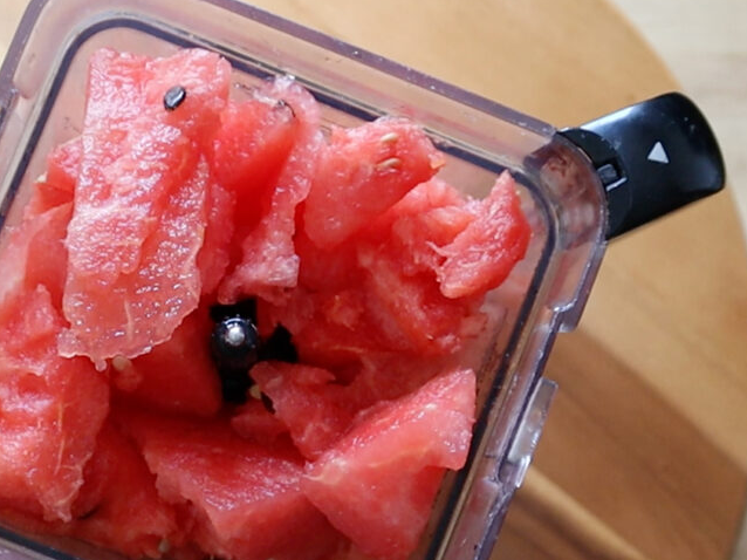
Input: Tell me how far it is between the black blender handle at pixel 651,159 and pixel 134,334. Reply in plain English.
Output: The black blender handle at pixel 651,159 and pixel 134,334 are 14.0 centimetres apart.
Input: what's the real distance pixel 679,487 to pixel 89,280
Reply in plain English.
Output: The real-world distance between pixel 679,487 and pixel 89,280 is approximately 20.0 centimetres.
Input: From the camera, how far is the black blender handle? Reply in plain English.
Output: The distance between the lens and the black blender handle is 41.0 centimetres.
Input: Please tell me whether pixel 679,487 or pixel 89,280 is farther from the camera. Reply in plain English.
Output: Of pixel 679,487 and pixel 89,280, the one farther from the camera is pixel 679,487.
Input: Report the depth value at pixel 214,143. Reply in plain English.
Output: Looking through the camera, pixel 214,143 is about 40.0 centimetres away.
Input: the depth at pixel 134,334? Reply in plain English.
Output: The distance from the camera to pixel 134,334 is 38.4 centimetres.
